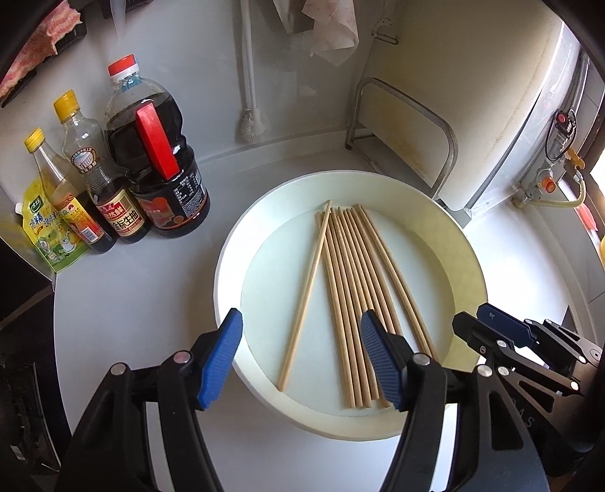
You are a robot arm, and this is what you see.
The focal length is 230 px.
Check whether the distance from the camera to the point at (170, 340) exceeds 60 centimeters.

No

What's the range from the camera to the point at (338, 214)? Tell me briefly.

Looks like 30.9 centimeters.

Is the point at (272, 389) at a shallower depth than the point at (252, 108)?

Yes

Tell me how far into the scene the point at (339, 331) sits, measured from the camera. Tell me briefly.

I'd say 22.9 centimeters.

